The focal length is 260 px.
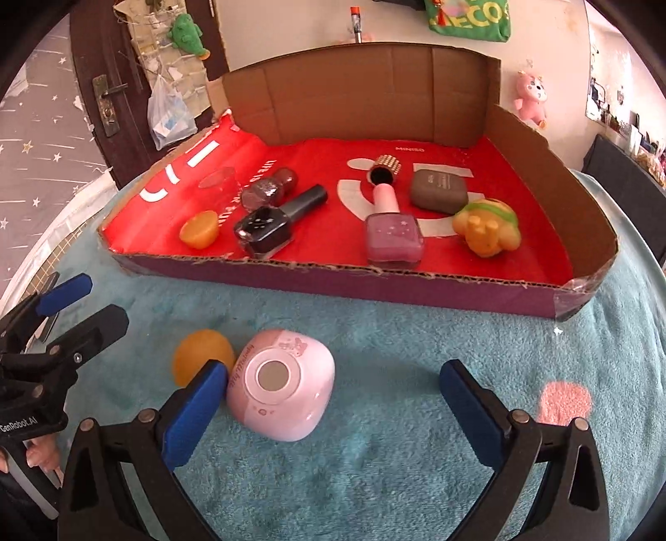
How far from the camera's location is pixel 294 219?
0.586 feet

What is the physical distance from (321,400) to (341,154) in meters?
0.267

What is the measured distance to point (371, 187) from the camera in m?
0.215

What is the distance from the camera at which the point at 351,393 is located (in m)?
0.113

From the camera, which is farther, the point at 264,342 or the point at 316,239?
the point at 316,239

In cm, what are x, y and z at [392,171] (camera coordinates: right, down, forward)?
(5.0, -9.9, 19.5)

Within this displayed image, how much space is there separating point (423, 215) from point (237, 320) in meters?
0.152

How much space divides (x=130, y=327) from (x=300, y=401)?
161mm

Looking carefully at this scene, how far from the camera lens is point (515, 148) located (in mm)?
162

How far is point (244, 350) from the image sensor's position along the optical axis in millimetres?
111

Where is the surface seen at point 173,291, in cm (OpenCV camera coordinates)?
(-12.4, 0.2, 17.0)

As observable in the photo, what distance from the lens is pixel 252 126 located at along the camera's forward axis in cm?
30.2

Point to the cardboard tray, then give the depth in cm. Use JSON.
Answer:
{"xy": [333, 283], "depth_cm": 12.6}

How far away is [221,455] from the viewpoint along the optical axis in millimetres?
97

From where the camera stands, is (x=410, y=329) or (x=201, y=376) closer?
(x=201, y=376)

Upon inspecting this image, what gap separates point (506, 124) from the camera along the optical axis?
0.168 meters

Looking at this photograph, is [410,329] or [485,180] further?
[485,180]

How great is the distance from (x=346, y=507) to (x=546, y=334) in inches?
5.57

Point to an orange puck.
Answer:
(202, 358)
